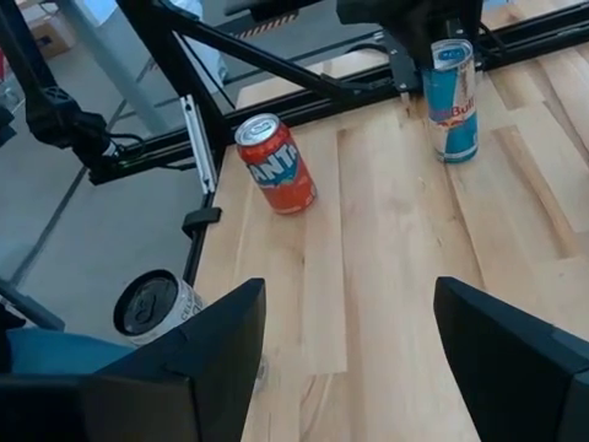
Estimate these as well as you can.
Query: Identify whichever of the spot at <141, 211> and the spot at <346, 74> lies farther from the camera. Return JSON.
Result: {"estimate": "spot at <141, 211>"}
Query: I need the depth offset of the spot at <427, 131> relative to the spot at <488, 340>, please. Answer in millimeters. Return JSON.
Result: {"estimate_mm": 457}
Query: What's the straight distance from the spot at <488, 340> over to the spot at <149, 184>? Answer in millimeters. Return JSON.
Result: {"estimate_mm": 2484}
Query: Depth reading at the spot at <149, 184>? Answer in millimeters. Return JSON.
Result: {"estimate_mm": 2385}
Query: Compute the depth of the spot at <501, 252> in camera coordinates. Answer in millimeters. Return JSON.
Result: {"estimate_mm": 382}
Query: Depth reading at the spot at <581, 190>? Answer in millimeters. Return JSON.
Result: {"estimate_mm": 391}
